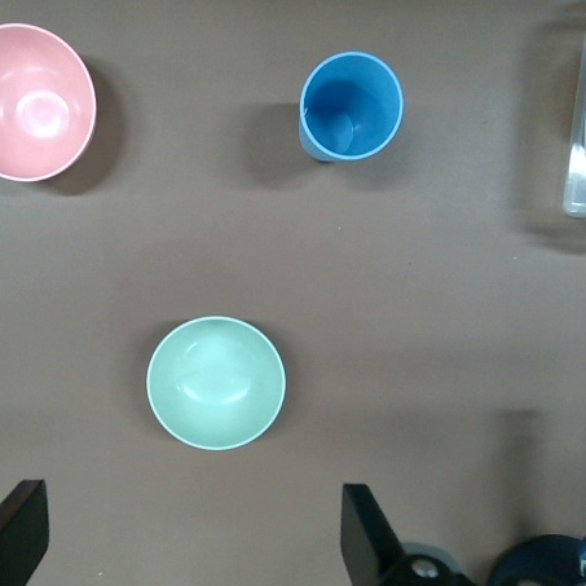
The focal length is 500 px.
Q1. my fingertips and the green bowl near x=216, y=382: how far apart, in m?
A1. Measured at the fingertips, my distance to the green bowl near x=216, y=382 is 0.378 metres.

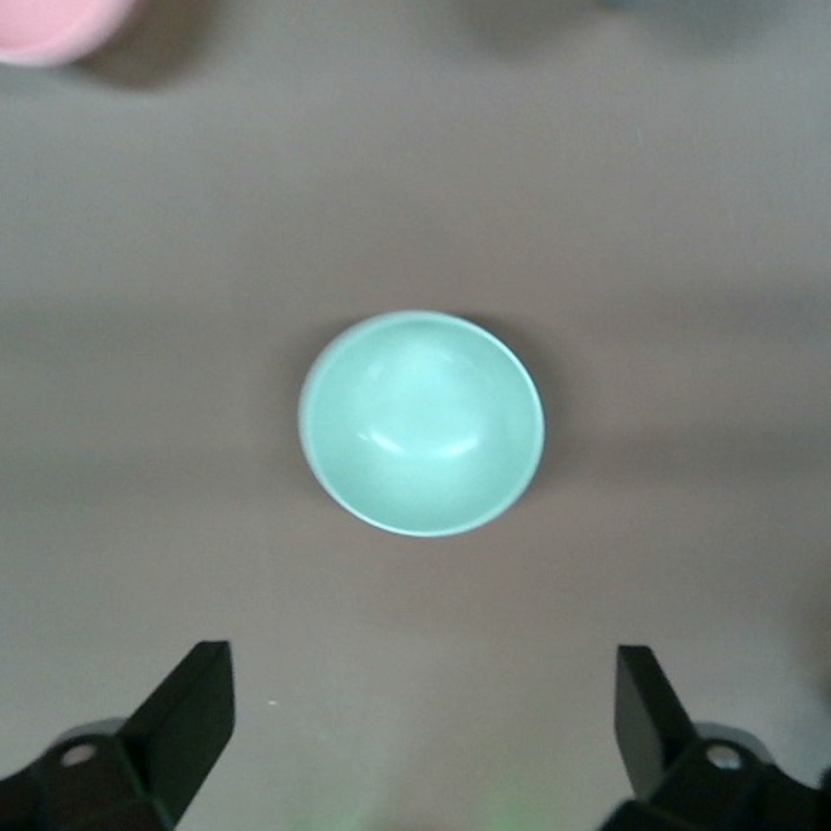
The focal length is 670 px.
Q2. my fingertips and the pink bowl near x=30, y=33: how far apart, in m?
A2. Measured at the fingertips, my distance to the pink bowl near x=30, y=33 is 0.371 metres.

